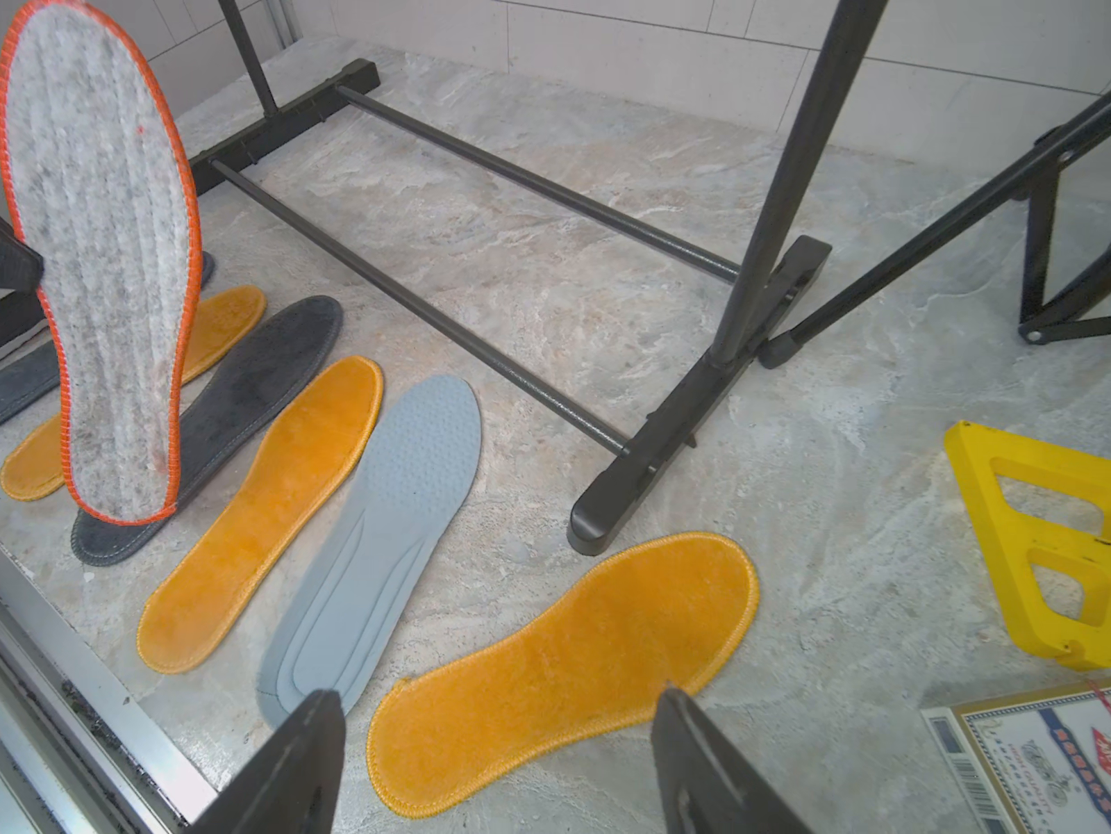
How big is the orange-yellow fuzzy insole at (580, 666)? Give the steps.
Actual size ≈ 24.1 cm
Edge pixels: (374, 788), (752, 566)
Size in the image = √((752 − 374)² + (788 − 566)²) = 438 px
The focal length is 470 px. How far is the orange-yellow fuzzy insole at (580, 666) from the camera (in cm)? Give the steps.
Distance = focal length × actual size / size in the image = 470 × 24.1 / 438 = 25.9 cm
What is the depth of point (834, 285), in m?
0.38
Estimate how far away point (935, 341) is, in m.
0.35
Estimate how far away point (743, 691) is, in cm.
25.1
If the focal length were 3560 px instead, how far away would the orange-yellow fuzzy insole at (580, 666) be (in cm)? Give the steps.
Distance = focal length × actual size / size in the image = 3560 × 24.1 / 438 = 195.9 cm
